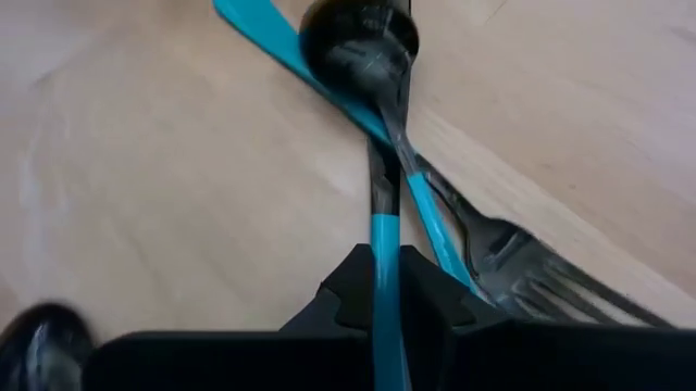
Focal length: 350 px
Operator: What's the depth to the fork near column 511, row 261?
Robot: Depth: 8.5 centimeters.
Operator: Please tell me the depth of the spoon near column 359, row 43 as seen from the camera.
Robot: 8.9 centimeters from the camera.
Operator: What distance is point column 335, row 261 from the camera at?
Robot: 8.3 centimeters, roughly.
